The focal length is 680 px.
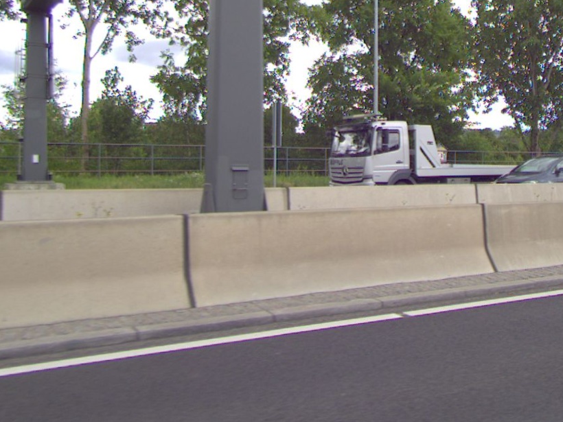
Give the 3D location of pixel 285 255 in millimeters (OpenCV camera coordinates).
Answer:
(52, 395, 6456)

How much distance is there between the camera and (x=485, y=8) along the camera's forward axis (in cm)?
4315

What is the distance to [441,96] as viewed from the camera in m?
34.7

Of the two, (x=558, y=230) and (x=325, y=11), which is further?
(x=325, y=11)

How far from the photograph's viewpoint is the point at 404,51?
34689mm

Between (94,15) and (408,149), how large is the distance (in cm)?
1765

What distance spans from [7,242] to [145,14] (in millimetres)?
26374

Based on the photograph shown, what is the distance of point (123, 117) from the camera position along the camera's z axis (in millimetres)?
29862

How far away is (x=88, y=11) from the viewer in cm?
2767

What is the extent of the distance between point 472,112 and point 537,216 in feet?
124

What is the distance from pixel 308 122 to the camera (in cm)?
3629

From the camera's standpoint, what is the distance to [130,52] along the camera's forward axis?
100 feet

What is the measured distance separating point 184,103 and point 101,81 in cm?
569

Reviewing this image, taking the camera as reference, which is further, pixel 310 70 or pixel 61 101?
pixel 310 70

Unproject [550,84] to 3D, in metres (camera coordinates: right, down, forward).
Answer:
(17.17, -7.69, 41.28)

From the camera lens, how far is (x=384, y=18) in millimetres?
33012

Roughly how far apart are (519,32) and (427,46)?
7258 millimetres

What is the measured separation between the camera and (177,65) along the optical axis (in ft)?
118

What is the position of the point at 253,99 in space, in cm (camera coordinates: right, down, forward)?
(-31, -123, 767)

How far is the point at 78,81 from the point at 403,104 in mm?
16488

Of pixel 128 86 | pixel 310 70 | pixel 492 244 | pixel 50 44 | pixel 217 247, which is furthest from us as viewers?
pixel 310 70

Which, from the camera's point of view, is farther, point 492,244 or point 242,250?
point 492,244

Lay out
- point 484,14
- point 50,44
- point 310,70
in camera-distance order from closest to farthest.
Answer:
1. point 50,44
2. point 310,70
3. point 484,14
